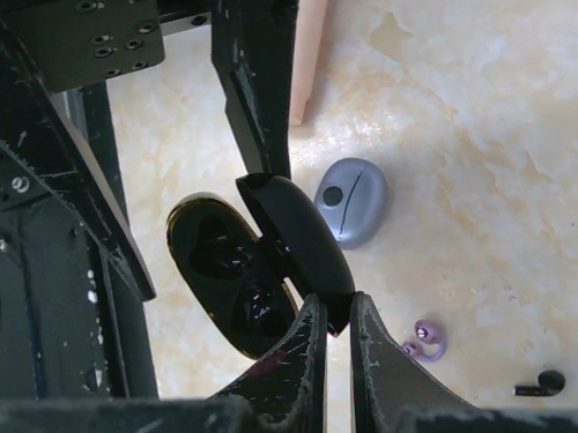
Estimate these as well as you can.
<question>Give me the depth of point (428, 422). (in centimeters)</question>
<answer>3.2 centimeters.</answer>
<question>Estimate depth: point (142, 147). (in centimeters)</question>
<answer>43.7 centimeters.</answer>
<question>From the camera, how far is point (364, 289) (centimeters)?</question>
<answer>34.2 centimeters.</answer>
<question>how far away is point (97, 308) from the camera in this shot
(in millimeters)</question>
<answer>417 millimeters.</answer>
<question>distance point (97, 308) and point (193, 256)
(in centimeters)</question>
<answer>30.4 centimeters.</answer>
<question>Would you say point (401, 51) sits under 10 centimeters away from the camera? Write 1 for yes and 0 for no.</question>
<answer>0</answer>
